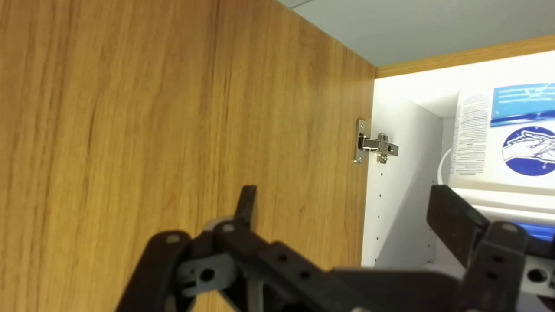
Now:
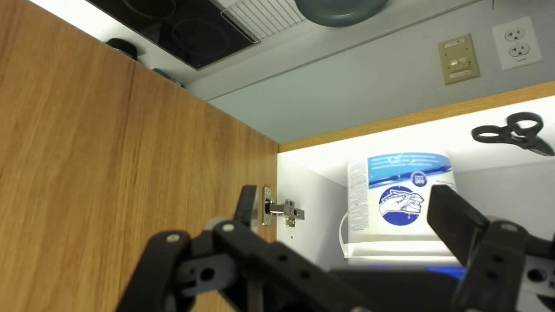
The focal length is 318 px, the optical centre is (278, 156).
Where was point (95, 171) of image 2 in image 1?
[186, 105]
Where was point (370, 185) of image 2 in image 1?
[493, 123]
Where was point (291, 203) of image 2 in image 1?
[384, 137]
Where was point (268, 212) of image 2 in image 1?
[360, 148]
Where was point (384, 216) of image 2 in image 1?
[508, 162]
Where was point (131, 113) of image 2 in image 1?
[220, 33]
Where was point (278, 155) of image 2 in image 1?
[375, 81]
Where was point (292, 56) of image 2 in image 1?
out of view
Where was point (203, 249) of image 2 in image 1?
on the gripper
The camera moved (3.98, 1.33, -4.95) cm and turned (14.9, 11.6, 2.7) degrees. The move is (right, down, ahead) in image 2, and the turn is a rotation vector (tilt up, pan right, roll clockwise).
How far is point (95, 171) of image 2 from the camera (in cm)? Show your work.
Same point in image 1: (186, 105)
Lens distortion: small
Without the rotation = (186, 105) rotated by (-14.9, -11.6, -2.7) degrees = (111, 194)
Parallax in y = 194 - 171 = 23 px
Pixels from centre = 194 - 156 = 38 px
Depth = (focal length * move down - pixels from centre * move ahead) / parallax = (318 * 1.33 - 38 * (-4.95)) / 23 = (422.94 - (-188.1)) / 23 = 611.04 / 23 = 26.6 cm
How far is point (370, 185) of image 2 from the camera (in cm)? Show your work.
Same point in image 1: (493, 123)
Lens distortion: small
Without the rotation = (493, 123) rotated by (-14.9, -11.6, -2.7) degrees = (410, 198)
Parallax in x = 410 - 370 = 40 px
Pixels from centre = 410 - 278 = 132 px
Depth = (focal length * move right - pixels from centre * move ahead) / parallax = (318 * 3.98 - 132 * (-4.95)) / 40 = (1265.64 - (-653.4)) / 40 = 1919.04 / 40 = 48.0 cm
